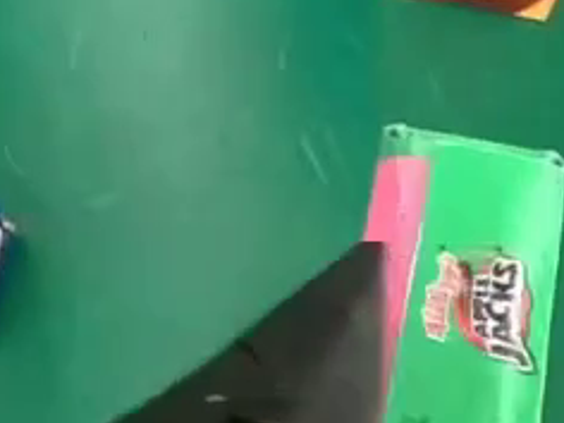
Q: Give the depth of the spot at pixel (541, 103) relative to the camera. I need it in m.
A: 0.295 m.
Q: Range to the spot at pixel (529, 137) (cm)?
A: 29.0 cm.
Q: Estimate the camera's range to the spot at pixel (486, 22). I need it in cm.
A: 31.0 cm.
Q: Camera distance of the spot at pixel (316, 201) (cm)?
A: 28.7 cm.
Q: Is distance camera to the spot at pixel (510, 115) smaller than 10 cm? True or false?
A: False.
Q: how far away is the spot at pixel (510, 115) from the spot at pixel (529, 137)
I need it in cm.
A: 1.2 cm.
